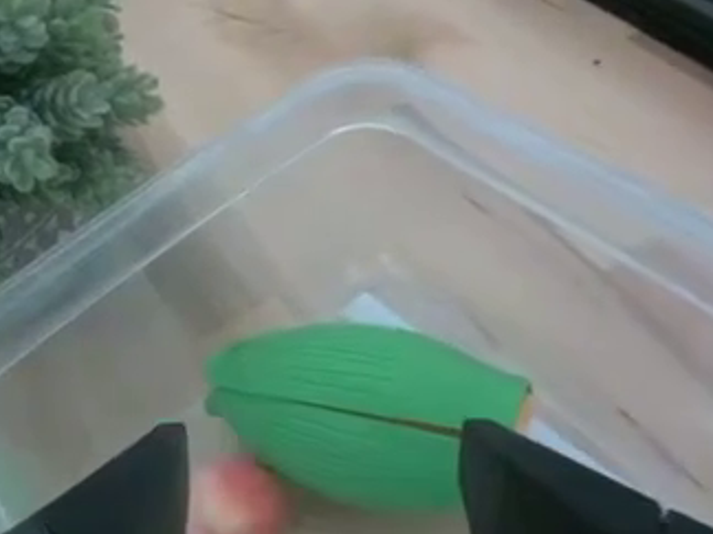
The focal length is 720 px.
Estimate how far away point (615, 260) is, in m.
0.235
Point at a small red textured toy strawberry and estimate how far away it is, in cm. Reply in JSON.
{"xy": [238, 497], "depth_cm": 20.7}
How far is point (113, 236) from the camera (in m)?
0.198
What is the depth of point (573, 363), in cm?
21.8
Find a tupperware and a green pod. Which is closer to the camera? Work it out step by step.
Tupperware: pixel (379, 209), depth ≈ 27.1 cm
Green pod: pixel (346, 398), depth ≈ 17.5 cm
Comparison: 17.5 < 27.1
Answer: green pod
